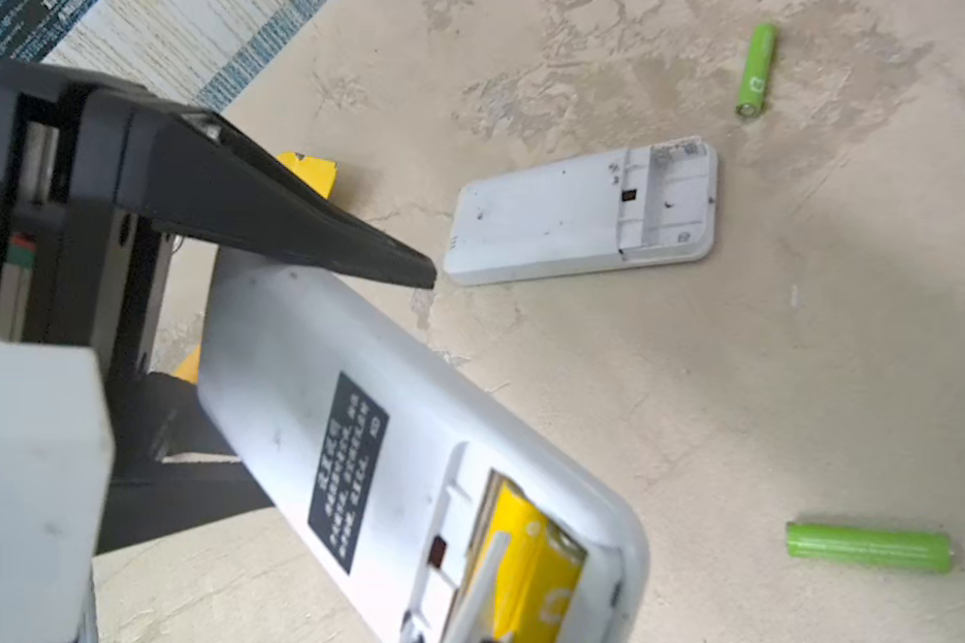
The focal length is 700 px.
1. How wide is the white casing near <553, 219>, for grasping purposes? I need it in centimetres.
5.3cm
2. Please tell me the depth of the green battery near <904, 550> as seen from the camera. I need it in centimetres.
20.4cm
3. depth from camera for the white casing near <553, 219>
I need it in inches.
12.6in
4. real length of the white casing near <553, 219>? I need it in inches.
4.9in
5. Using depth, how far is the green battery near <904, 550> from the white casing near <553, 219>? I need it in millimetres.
177mm
